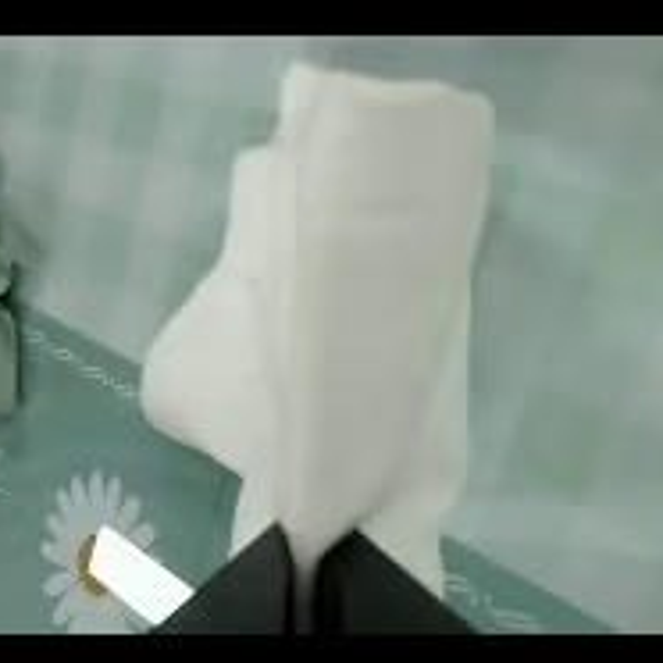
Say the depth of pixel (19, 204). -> 60.2 centimetres
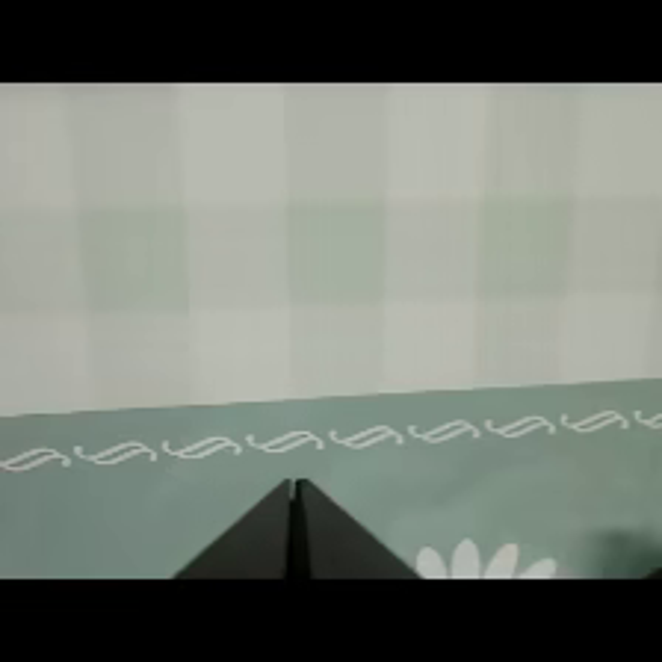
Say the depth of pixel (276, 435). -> 30.3 centimetres
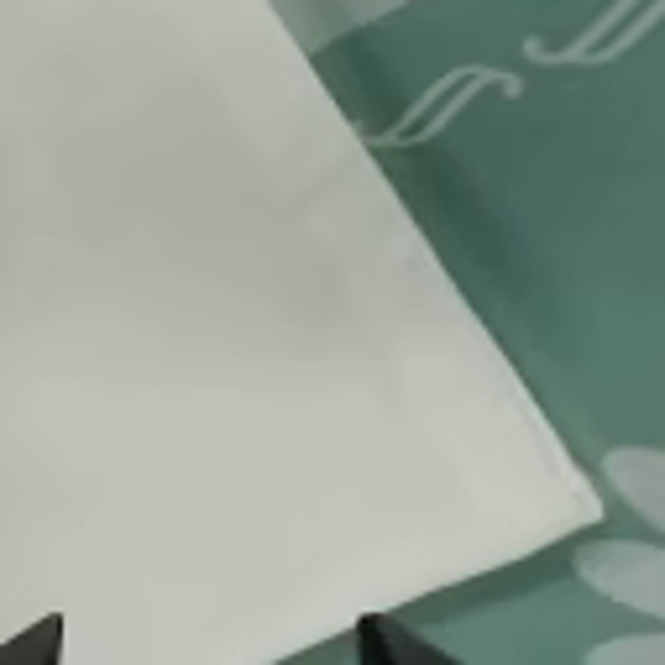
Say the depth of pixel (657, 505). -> 23.0 centimetres
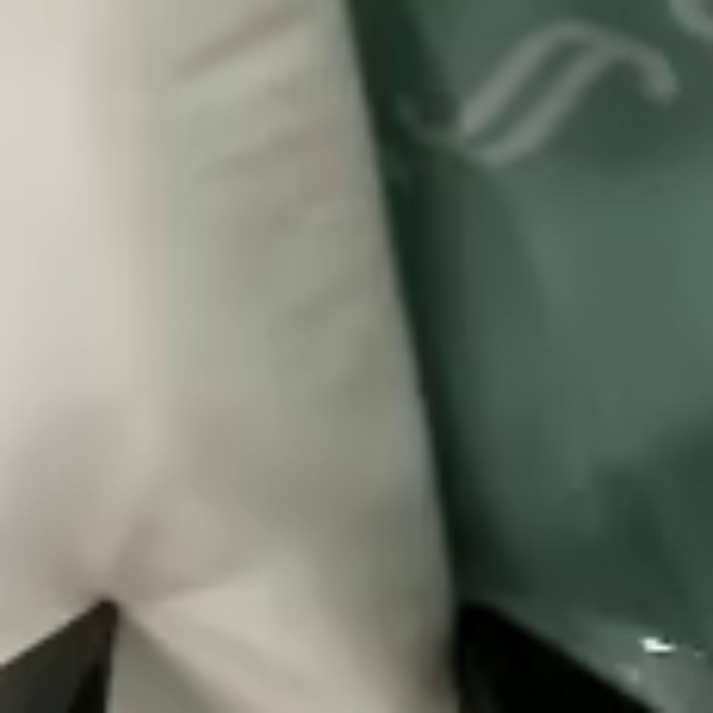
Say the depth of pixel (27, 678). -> 16.2 centimetres
